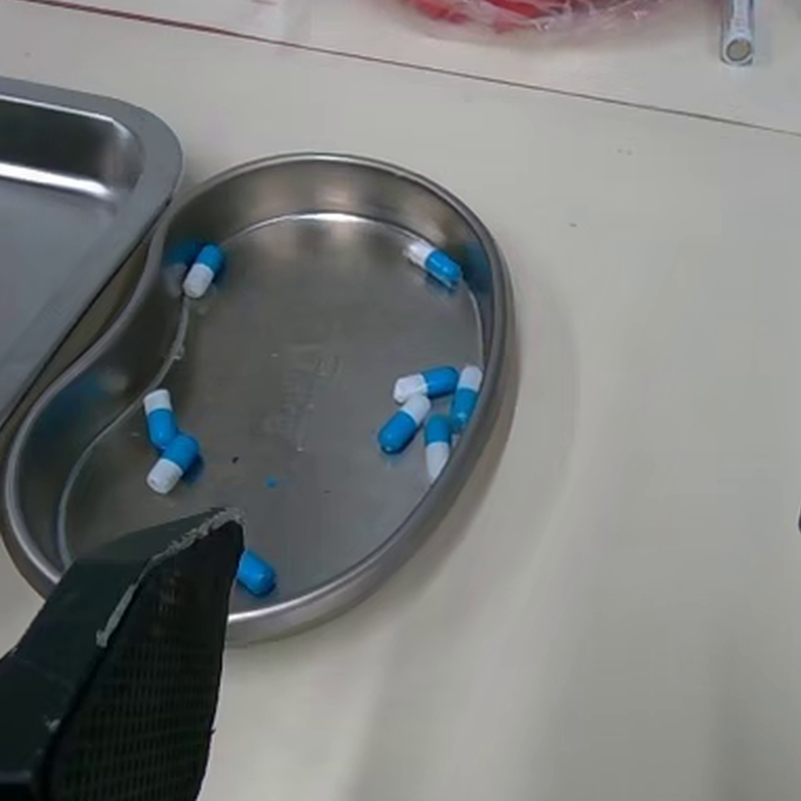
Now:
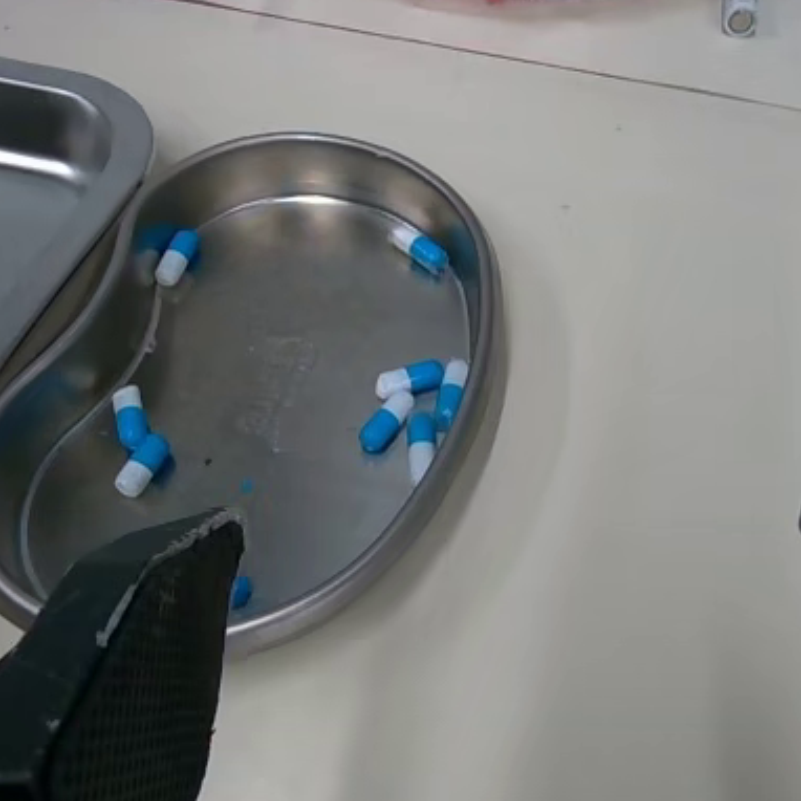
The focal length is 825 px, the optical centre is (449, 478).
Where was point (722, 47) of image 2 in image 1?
[720, 74]
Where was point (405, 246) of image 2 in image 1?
[421, 260]
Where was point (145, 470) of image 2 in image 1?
[176, 468]
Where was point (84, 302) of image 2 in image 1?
[117, 311]
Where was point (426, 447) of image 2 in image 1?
[442, 447]
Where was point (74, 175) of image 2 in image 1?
[106, 193]
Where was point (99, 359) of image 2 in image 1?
[131, 365]
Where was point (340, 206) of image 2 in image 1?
[359, 223]
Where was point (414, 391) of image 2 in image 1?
[430, 395]
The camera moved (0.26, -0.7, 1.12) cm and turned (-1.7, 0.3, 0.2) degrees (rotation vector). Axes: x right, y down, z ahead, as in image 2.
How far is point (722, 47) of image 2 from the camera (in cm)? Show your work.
In image 1: (720, 74)
Lens distortion: small
With the camera's turn undone = (720, 74) rotated by (1.7, -0.3, -0.2) degrees = (718, 43)
Parallax in x = 718 − 722 = -4 px, too small to triangulate
Depth by eye ≈ 33.9 cm
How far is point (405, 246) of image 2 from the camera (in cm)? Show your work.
In image 1: (421, 260)
Lens distortion: small
With the camera's turn undone = (421, 260) rotated by (1.7, -0.3, -0.2) degrees = (416, 234)
Parallax in y = 234 − 246 = -12 px
Pixels from centre = 234 − 478 = -244 px
Depth = (focal length × move down − pixels from centre × move ahead) / parallax = (825 × (-0.7) − (-244) × 1.12) / (-12) = (-577.5 − (-273.28)) / (-12) = -304.22 / (-12) = 25.4 cm
